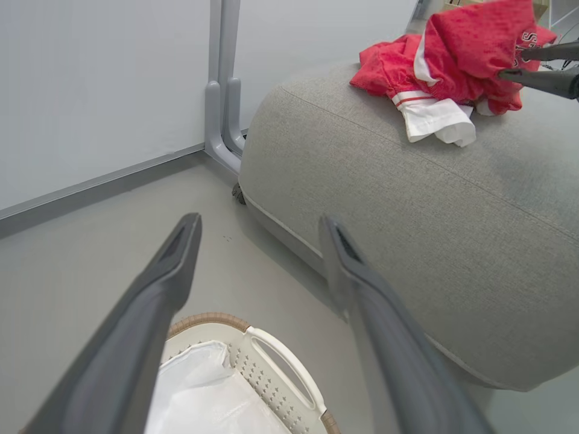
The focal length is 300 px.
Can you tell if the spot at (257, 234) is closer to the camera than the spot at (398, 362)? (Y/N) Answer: N
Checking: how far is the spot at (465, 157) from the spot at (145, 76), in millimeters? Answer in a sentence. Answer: Taking depth into account, the spot at (465, 157) and the spot at (145, 76) are 544 millimeters apart.
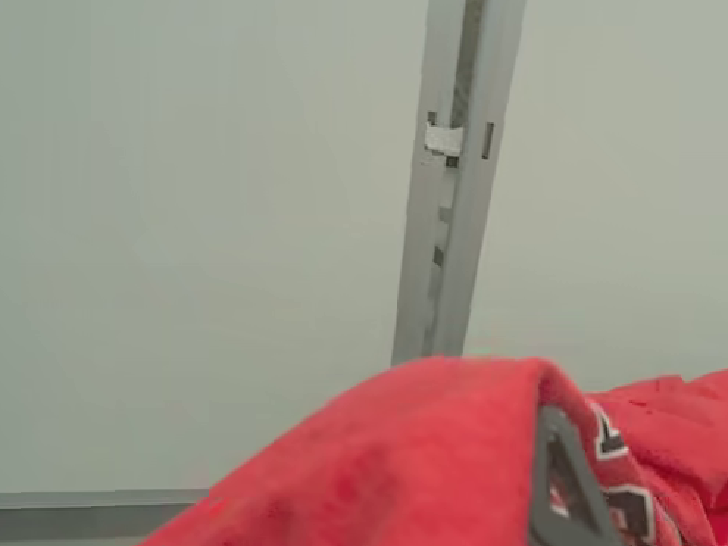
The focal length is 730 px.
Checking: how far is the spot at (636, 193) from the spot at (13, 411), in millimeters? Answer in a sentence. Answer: Taking depth into account, the spot at (636, 193) and the spot at (13, 411) are 666 millimeters apart.
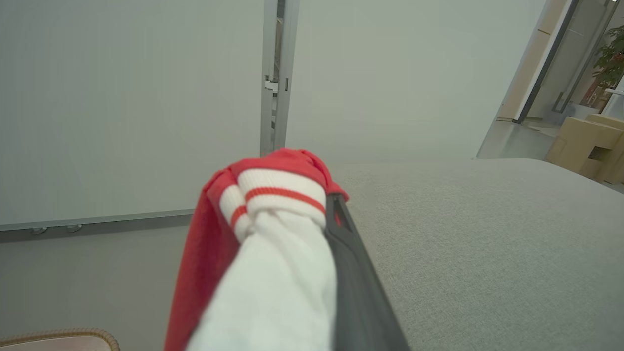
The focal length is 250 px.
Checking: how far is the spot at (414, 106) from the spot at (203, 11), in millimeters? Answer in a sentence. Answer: Taking depth into account, the spot at (414, 106) and the spot at (203, 11) are 718 millimeters apart.
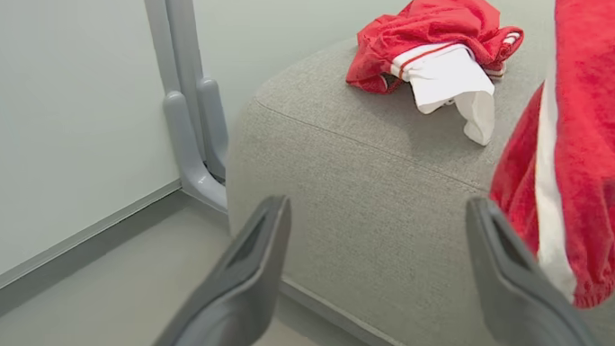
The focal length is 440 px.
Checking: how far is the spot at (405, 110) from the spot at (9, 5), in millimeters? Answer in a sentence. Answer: Taking depth into account, the spot at (405, 110) and the spot at (9, 5) are 461 millimeters apart.
